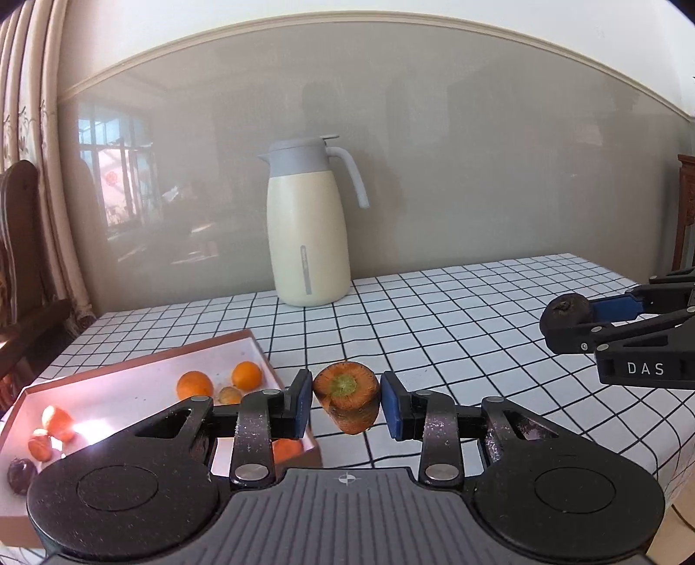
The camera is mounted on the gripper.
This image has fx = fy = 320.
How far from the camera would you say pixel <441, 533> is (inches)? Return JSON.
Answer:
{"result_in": 1.7}
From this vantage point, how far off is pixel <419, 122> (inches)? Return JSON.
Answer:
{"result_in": 22.3}
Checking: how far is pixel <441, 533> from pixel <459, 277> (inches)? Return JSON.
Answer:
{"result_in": 23.0}
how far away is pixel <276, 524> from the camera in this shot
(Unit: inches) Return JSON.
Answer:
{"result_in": 1.8}
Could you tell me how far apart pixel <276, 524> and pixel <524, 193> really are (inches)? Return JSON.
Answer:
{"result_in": 30.7}
